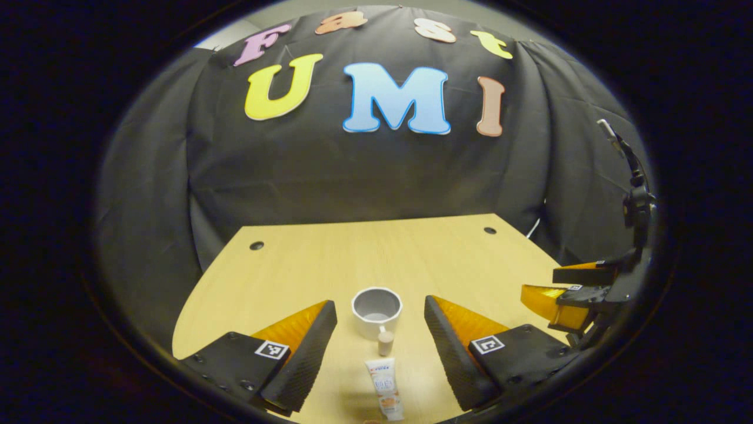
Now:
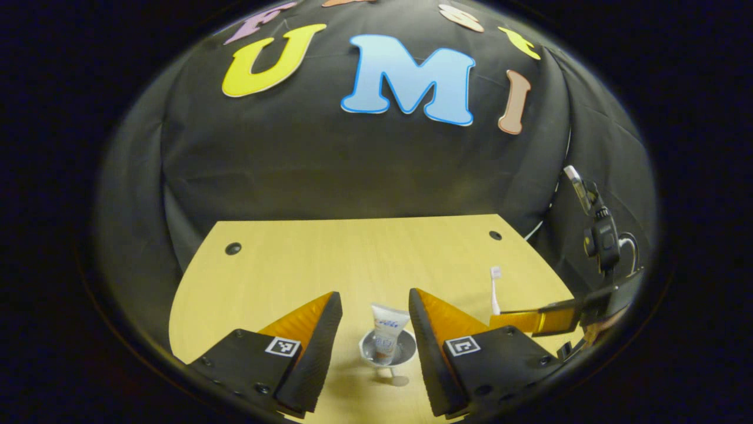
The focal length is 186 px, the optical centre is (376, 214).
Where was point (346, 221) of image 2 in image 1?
[353, 221]
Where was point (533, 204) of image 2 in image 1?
[527, 200]
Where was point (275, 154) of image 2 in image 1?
[293, 168]
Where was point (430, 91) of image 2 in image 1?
[411, 108]
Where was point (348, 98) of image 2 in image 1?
[348, 120]
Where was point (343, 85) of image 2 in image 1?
[342, 107]
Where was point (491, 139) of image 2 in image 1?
[472, 143]
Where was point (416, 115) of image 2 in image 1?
[402, 130]
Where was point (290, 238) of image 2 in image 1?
[306, 234]
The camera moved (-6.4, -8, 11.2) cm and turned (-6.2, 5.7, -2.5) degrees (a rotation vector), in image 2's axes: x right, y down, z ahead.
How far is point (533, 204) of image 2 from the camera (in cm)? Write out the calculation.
In image 1: (527, 200)
Lens distortion: too large to triangulate
Depth by eye ~ 67.2 cm
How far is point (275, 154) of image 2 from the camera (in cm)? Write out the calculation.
In image 1: (293, 168)
Lens distortion: too large to triangulate
Depth by eye ~ 47.6 cm
